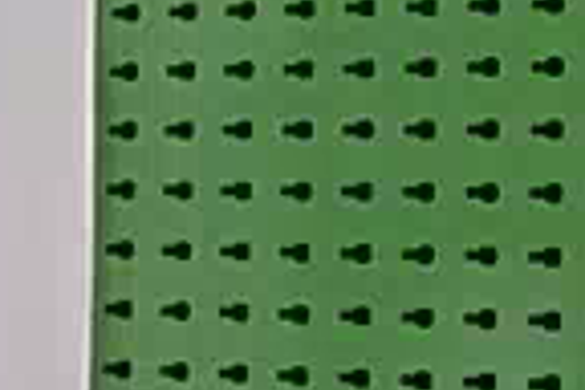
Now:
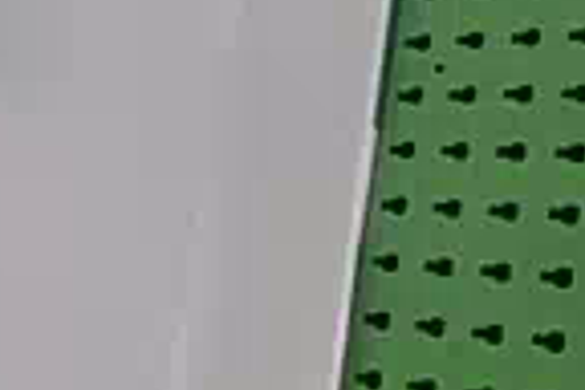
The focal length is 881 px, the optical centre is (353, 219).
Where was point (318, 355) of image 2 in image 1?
[69, 170]
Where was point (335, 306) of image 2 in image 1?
[78, 120]
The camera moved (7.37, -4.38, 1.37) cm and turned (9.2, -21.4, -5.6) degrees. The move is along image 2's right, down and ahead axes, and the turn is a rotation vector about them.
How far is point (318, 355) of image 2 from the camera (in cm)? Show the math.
Match in image 1: (69, 170)
Lens distortion: small
With the camera's turn undone = (69, 170) rotated by (-9.2, 21.4, 5.6) degrees = (406, 302)
Disparity in x = 406 - 318 = 88 px
Pixels from centre = 406 - 353 = 53 px
Depth = (focal length * move right - pixels from centre * move ahead) / disparity = (881 * 7.37 - 53 * 1.37) / 88 = (6492.97 - 72.61) / 88 = 6420.36 / 88 = 73.0 cm
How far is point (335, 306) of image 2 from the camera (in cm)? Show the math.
Match in image 1: (78, 120)
Lens distortion: small
With the camera's turn undone = (78, 120) rotated by (-9.2, 21.4, 5.6) degrees = (420, 255)
Disparity in x = 420 - 335 = 85 px
Pixels from centre = 420 - 353 = 67 px
Depth = (focal length * move right - pixels from centre * move ahead) / disparity = (881 * 7.37 - 67 * 1.37) / 85 = (6492.97 - 91.79) / 85 = 6401.18 / 85 = 75.3 cm
